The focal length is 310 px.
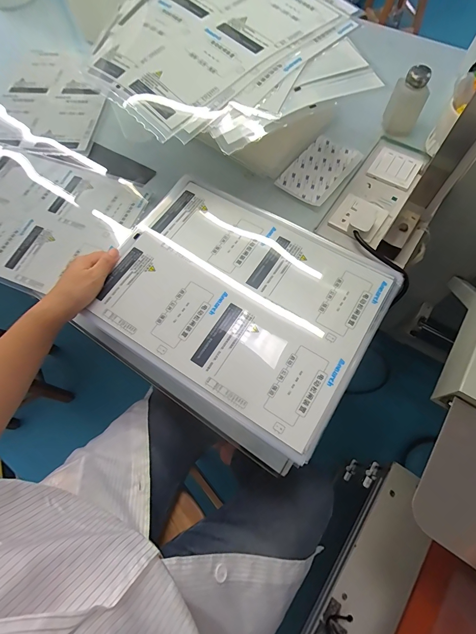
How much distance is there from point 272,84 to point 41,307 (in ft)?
1.533

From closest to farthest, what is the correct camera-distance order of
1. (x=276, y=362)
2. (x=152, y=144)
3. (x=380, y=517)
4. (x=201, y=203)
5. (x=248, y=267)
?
(x=276, y=362) < (x=248, y=267) < (x=201, y=203) < (x=380, y=517) < (x=152, y=144)

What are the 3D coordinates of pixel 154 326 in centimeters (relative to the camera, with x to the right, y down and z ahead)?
(-11.6, 1.4, 43.9)

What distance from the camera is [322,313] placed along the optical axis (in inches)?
17.03

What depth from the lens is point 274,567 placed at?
447 mm

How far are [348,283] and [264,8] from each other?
0.510 meters

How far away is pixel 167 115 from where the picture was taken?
1.523 feet

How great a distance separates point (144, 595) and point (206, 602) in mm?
161

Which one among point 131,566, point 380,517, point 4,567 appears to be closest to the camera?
point 4,567

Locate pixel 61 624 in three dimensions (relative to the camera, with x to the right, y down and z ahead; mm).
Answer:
(-107, 187, 191)

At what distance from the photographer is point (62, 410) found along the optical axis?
137.5 centimetres

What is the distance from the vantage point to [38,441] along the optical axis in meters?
1.351

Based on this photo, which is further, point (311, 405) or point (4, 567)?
point (311, 405)

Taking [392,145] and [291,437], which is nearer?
[291,437]

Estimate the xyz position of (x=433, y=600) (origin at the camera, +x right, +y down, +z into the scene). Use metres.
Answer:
(0.288, 0.418, 0.462)

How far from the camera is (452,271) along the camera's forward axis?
0.824 meters

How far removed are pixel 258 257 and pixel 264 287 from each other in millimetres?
52

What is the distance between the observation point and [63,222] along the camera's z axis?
0.622 metres

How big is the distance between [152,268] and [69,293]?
4.69 inches

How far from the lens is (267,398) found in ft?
1.284

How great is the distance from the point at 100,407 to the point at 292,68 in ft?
4.716

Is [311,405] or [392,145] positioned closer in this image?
[311,405]

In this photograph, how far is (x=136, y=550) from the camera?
277 mm
